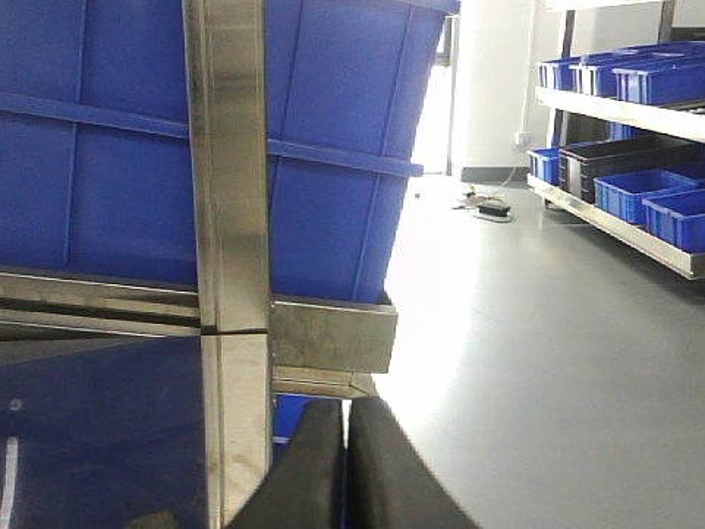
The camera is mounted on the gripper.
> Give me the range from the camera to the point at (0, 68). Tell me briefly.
The camera is separated from the point at (0, 68) by 0.658 m.
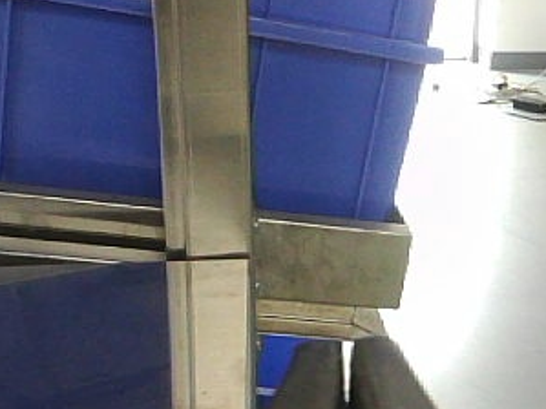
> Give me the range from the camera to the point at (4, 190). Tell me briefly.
The camera is separated from the point at (4, 190) by 0.705 m.
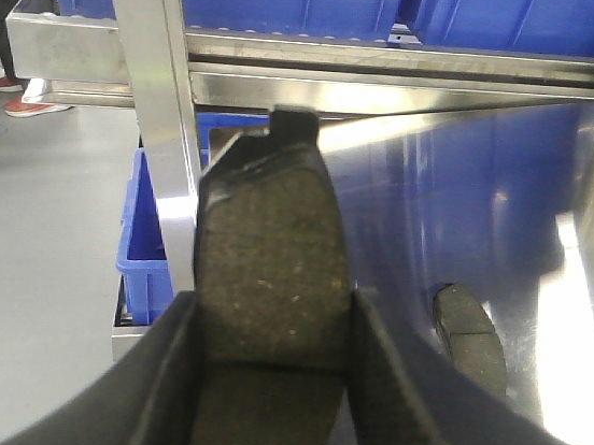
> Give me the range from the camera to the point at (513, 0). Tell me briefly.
The camera is separated from the point at (513, 0) by 0.674 m.
